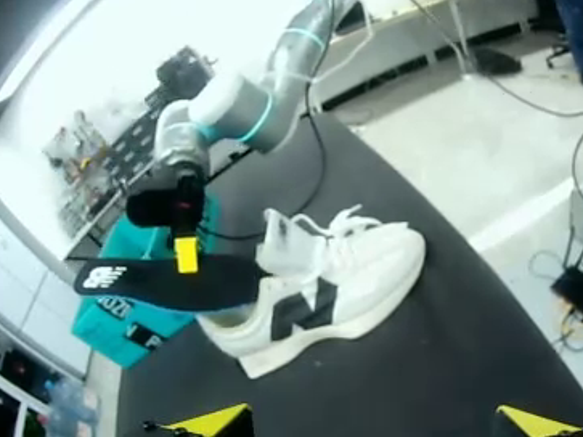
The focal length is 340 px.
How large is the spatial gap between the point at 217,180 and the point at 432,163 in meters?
1.309

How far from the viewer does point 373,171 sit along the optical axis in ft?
2.021

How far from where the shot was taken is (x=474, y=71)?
2567mm

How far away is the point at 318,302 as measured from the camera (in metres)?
0.365

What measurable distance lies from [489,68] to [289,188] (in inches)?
104.51

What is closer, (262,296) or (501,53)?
(262,296)

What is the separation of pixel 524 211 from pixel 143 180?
4.708 ft

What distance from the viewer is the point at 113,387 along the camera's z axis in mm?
2123

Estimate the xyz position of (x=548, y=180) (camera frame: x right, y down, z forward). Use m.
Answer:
(1.182, -0.238, 1.268)

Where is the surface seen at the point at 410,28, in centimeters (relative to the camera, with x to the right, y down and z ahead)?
(104.8, -200.1, 293.3)

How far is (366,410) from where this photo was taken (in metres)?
0.298

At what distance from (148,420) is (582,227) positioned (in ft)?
4.092

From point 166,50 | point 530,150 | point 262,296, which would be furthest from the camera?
point 166,50

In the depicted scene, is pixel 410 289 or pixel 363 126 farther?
pixel 363 126

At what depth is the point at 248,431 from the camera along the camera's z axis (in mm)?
95

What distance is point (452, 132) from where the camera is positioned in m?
1.987

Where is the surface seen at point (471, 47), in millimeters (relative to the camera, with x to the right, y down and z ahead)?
(1619, -1803, 2736)

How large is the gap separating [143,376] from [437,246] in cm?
58.2

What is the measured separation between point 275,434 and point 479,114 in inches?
90.99

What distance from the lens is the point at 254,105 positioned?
20.71 inches

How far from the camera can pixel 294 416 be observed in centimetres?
33.9

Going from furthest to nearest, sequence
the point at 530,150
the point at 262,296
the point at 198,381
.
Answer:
the point at 530,150 > the point at 198,381 > the point at 262,296

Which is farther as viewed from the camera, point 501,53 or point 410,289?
point 501,53
